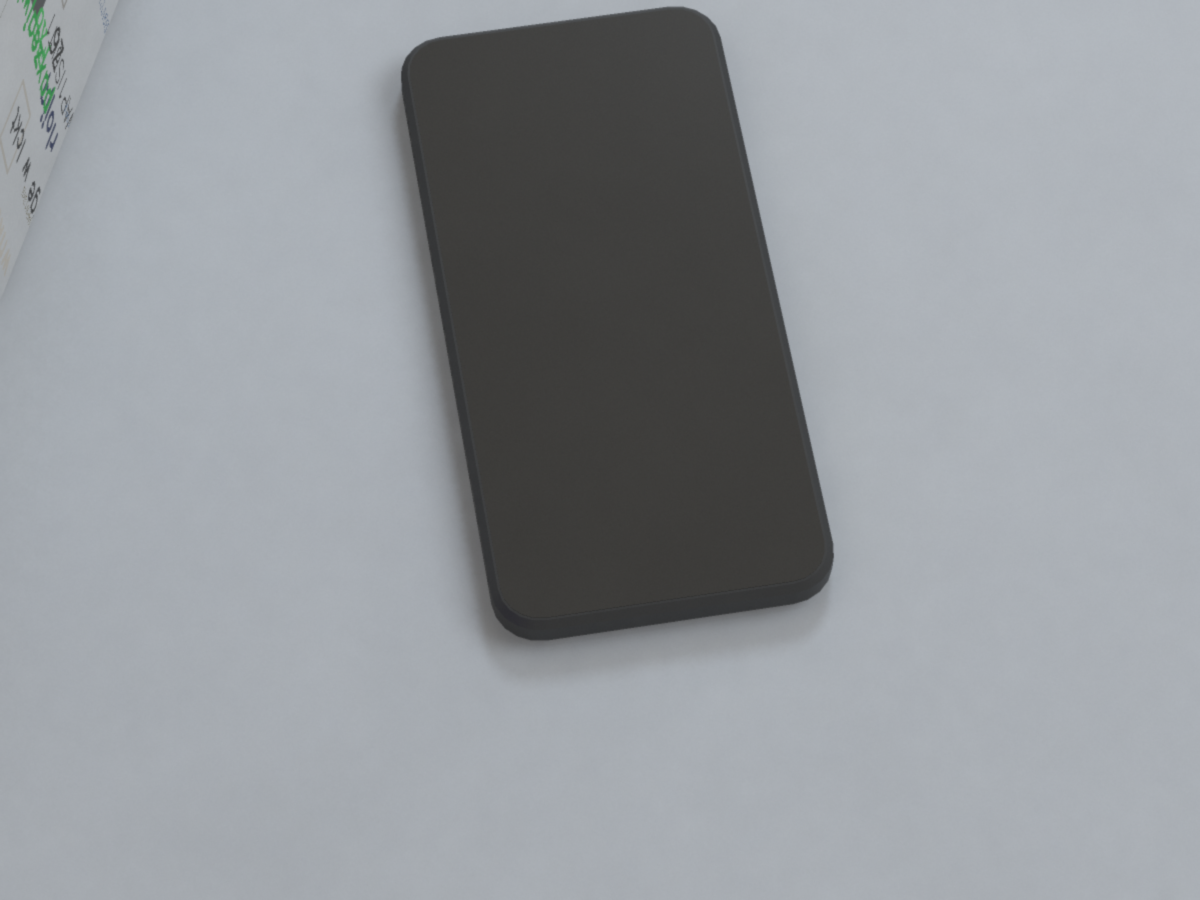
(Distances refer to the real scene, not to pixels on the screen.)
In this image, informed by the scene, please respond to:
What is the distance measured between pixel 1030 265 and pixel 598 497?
11.3 cm

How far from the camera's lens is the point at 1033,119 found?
2.928 ft

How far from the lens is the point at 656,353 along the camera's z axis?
0.85 meters

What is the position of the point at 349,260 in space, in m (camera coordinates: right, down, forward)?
(-0.055, -0.041, 0.873)

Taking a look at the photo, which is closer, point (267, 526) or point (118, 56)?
point (267, 526)

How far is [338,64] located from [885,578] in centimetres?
17.4

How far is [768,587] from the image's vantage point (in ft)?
2.71

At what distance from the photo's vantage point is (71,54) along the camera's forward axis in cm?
87.6

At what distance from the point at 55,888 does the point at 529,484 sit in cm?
12.9

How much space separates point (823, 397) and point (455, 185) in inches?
3.66

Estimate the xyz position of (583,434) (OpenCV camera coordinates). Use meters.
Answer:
(-0.003, -0.003, 0.843)

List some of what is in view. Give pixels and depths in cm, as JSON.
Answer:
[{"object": "phone", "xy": [612, 325], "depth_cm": 85.6}]

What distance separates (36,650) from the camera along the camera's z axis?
82.7 centimetres

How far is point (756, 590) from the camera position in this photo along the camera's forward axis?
826 mm

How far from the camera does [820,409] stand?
0.86 m

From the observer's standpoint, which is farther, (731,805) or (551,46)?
(551,46)

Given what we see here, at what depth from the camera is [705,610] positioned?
82.8cm
